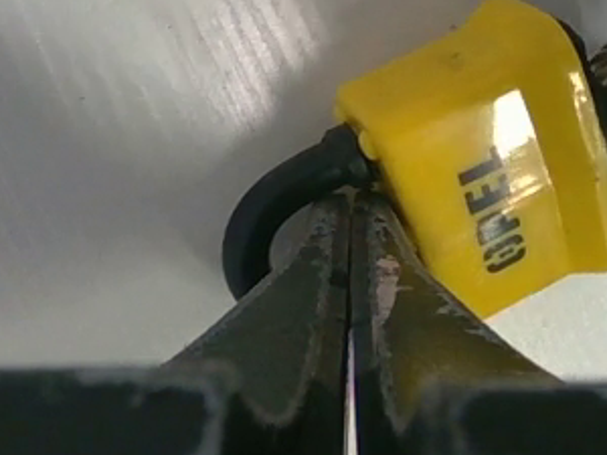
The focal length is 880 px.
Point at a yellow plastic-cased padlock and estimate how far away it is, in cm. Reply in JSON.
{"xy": [474, 118], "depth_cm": 13.1}
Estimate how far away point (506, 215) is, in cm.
13.6
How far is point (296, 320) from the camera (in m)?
0.091
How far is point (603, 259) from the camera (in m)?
0.143
